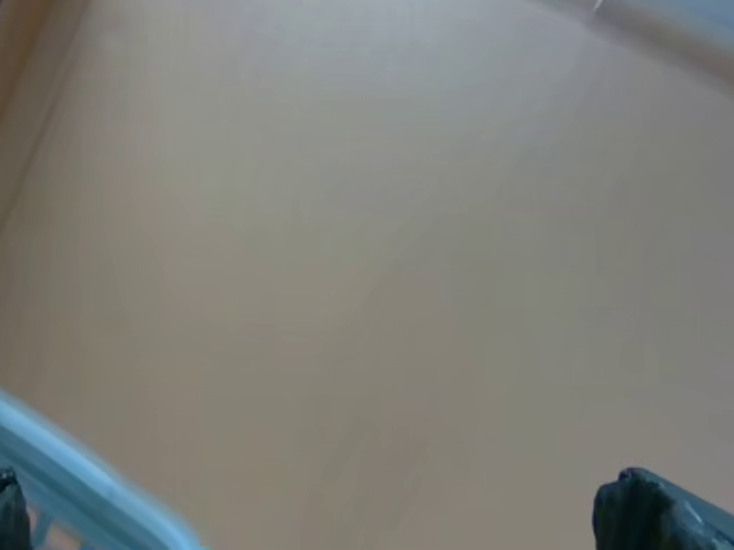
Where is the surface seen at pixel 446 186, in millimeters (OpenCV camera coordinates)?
(77, -88, 611)

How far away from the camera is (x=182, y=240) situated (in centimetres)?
65.7

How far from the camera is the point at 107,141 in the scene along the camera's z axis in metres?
0.666

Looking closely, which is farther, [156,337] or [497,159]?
[156,337]

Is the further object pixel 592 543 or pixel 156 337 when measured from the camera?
pixel 156 337

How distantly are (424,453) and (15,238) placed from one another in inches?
20.87

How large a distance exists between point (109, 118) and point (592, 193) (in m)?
0.517

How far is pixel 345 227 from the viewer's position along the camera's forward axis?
2.060 feet

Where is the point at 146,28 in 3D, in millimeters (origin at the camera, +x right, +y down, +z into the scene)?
(-243, -271, 654)

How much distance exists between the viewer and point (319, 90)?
2.057 ft

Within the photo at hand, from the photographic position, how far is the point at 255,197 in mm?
642

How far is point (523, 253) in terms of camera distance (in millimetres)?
602

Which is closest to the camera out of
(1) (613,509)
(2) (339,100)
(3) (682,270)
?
(1) (613,509)

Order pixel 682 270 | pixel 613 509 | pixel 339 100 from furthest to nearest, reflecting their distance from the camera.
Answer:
1. pixel 339 100
2. pixel 682 270
3. pixel 613 509

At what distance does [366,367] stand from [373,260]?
0.363 ft

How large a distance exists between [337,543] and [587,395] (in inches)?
11.81

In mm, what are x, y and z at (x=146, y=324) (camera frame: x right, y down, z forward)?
(-248, 56, 667)

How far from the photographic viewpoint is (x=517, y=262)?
1.977 ft

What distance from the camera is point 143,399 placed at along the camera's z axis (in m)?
0.671

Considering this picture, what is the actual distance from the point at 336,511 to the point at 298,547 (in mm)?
61

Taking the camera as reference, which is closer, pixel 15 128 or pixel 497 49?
pixel 497 49

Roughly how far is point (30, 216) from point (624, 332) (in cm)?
65.6

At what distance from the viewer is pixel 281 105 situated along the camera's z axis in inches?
24.93
